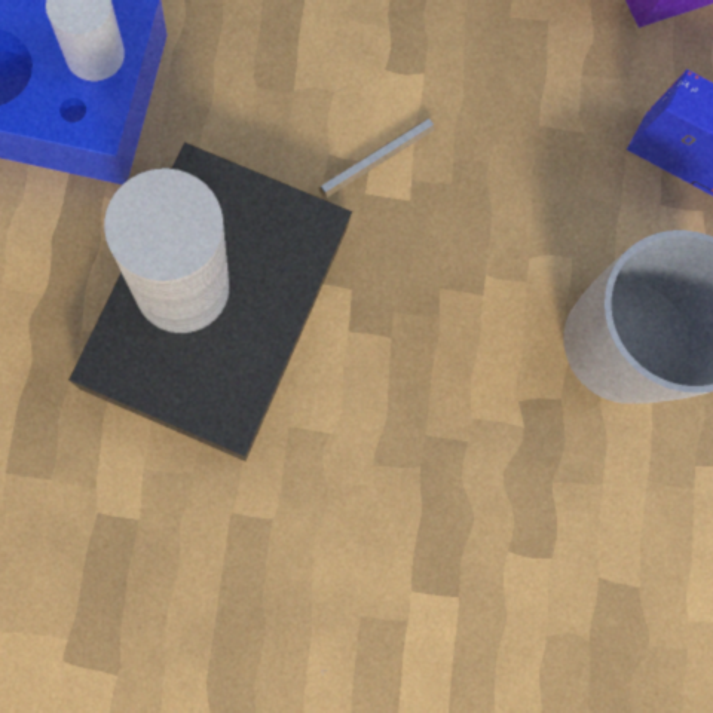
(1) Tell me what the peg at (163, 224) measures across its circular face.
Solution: ~1.4in
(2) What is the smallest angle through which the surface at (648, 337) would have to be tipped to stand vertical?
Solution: ~90 degrees
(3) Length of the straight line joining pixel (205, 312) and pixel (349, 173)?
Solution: ~3.8in
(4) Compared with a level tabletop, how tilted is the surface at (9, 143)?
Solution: ~90 degrees
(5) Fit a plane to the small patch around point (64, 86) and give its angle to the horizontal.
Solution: ~0 degrees
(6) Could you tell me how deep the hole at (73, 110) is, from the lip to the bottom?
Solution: ~0.2in
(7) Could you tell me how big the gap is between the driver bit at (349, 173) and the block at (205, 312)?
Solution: ~0.3in
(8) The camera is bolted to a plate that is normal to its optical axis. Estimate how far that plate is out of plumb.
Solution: ~77 degrees
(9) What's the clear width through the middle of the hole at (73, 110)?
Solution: ~0.4in
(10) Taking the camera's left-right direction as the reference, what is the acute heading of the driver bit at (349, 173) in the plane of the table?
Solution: ~35 degrees
